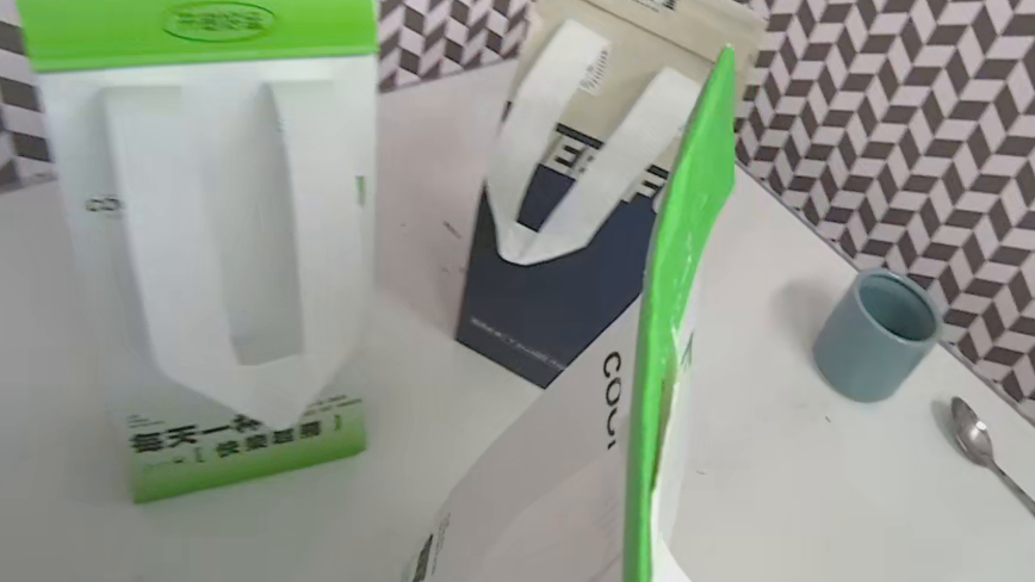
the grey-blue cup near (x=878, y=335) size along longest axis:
4 inches
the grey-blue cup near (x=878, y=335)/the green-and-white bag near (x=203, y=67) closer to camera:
the green-and-white bag
